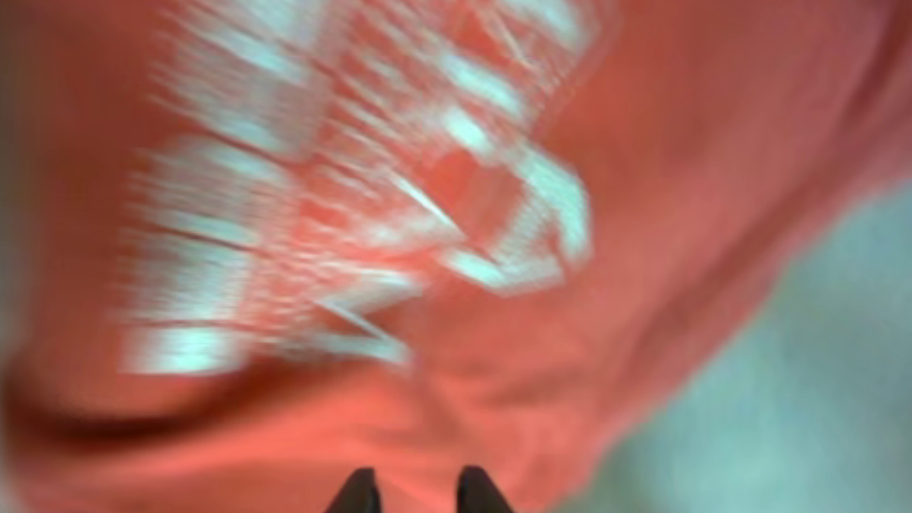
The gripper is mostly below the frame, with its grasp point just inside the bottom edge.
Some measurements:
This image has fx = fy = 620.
the shirt located at (442, 221) along-axis offset from the gripper tips ... 105 millimetres
L/R offset from the fingertips to the shirt located at (442, 221) ... right: 6 millimetres
